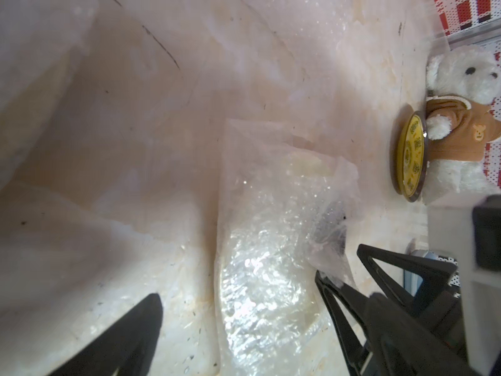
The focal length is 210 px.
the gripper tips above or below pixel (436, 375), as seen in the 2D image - Above.
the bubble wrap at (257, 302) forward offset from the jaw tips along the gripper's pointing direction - 5 cm.
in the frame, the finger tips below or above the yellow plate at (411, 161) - Below.
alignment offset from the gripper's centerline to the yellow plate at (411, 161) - 28 cm right / 5 cm down.
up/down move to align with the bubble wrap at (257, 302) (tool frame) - 6 cm down.
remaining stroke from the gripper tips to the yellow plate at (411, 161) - 32 cm.
